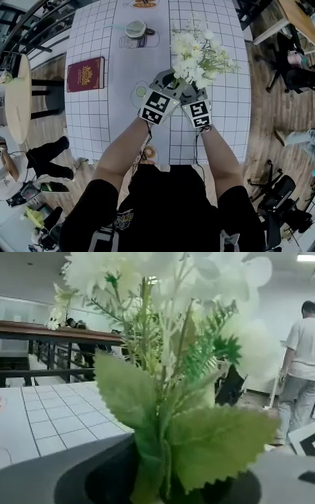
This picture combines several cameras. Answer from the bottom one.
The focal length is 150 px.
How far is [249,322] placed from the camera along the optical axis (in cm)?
8.6

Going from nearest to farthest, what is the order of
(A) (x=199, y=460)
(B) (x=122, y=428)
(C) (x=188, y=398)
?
(A) (x=199, y=460) → (C) (x=188, y=398) → (B) (x=122, y=428)

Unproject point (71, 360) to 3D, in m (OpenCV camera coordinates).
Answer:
(-1.272, -0.238, 2.107)

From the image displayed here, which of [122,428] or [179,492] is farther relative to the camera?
[122,428]

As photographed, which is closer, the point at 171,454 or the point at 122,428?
the point at 171,454

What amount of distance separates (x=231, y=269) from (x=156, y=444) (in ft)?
0.362

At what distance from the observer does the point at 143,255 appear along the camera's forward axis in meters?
0.072

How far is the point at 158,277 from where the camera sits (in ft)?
0.258

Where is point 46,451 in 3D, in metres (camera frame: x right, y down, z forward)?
(-0.196, 0.137, 0.235)

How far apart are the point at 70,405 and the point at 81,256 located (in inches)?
17.08

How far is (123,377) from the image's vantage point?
0.277ft

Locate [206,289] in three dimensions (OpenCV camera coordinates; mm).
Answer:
(29, -50, 79)

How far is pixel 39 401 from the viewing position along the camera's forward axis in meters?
0.401

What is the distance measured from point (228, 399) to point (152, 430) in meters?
1.173

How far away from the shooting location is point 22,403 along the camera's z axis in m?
0.359

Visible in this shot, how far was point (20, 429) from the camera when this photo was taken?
26.2cm

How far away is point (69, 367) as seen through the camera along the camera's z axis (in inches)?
83.84

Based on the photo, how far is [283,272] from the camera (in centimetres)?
266.3

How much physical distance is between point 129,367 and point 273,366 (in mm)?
94

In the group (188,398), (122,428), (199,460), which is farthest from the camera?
(122,428)

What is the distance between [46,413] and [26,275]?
535.2cm

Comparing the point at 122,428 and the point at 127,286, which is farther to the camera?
the point at 122,428

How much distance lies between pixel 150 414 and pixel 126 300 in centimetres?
7.0
